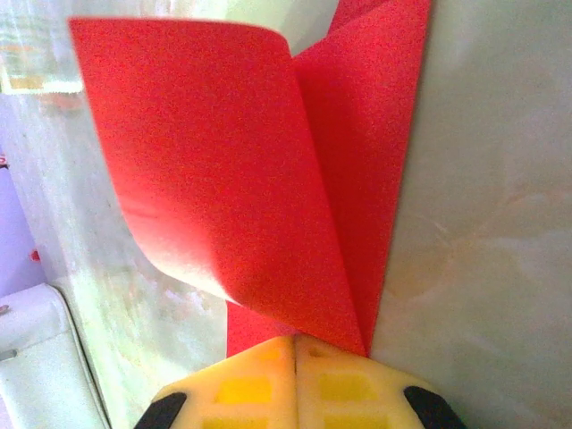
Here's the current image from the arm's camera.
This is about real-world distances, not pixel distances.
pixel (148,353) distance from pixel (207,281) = 6.5 inches
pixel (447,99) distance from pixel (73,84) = 7.8 inches
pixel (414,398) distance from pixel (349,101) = 2.1 inches
